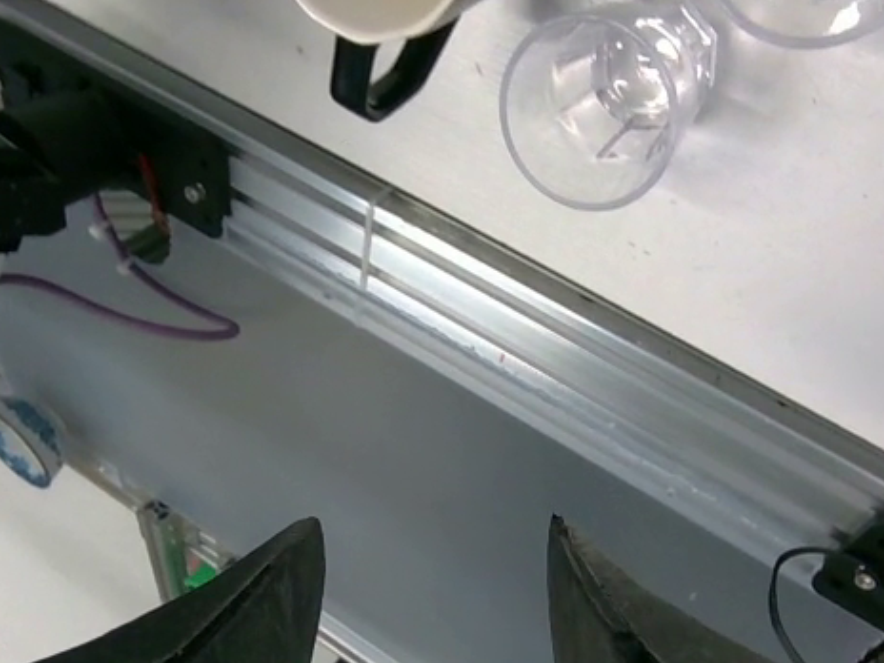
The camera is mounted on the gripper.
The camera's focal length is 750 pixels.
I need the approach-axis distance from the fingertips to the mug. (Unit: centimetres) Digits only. 15.8
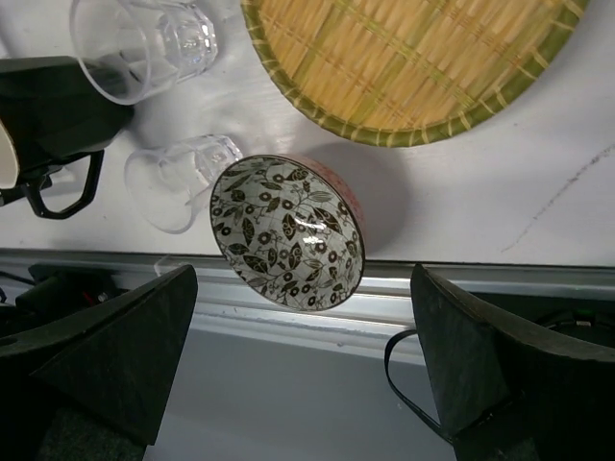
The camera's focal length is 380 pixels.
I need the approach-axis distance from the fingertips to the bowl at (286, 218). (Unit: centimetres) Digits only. 10.3
